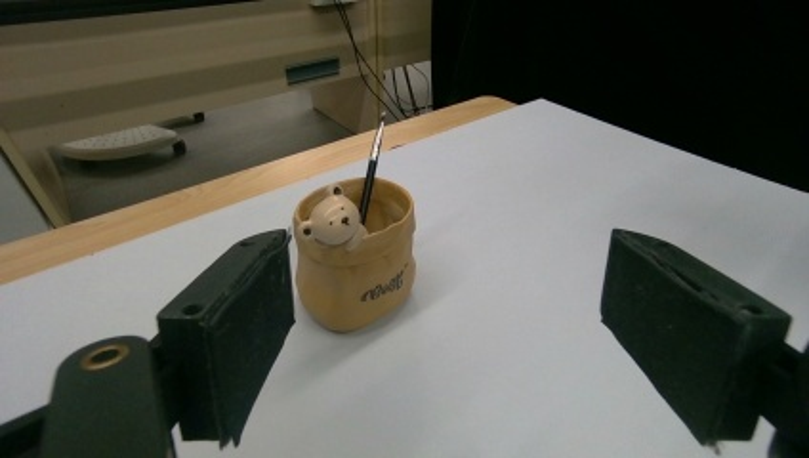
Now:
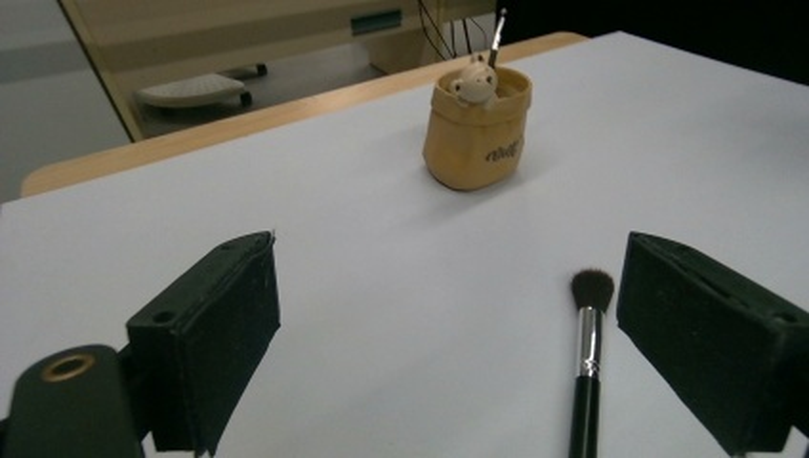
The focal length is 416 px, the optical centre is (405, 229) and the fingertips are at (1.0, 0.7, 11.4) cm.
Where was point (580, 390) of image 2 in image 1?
out of view
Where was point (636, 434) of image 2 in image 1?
out of view
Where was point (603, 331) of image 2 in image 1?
out of view
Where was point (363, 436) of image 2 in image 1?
out of view
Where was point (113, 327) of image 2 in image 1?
out of view
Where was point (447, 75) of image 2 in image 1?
[310, 201]
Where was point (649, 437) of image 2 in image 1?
out of view
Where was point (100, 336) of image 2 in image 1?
out of view
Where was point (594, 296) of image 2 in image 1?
out of view
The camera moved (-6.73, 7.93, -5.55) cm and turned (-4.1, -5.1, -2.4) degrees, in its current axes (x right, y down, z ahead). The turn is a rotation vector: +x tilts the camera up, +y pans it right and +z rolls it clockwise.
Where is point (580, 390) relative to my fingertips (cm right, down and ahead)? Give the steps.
In image 1: out of view, so can't triangulate
Depth by eye ≈ 20.6 cm
Right of the camera ≈ 8.8 cm
Down from the camera ≈ 8.1 cm
From the fingertips = (right, down, depth) - fingertips = (8.8, 8.1, 20.6) - (1.0, 0.7, 11.4) = (7.8, 7.4, 9.2) cm
Is that point where the fingertips would close? no
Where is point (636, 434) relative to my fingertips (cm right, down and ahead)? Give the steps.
In image 1: out of view, so can't triangulate
Depth by eye ≈ 19.7 cm
Right of the camera ≈ 11.1 cm
Down from the camera ≈ 9.8 cm
From the fingertips = (right, down, depth) - fingertips = (11.1, 9.8, 19.7) - (1.0, 0.7, 11.4) = (10.1, 9.1, 8.3) cm
Is that point where the fingertips would close? no
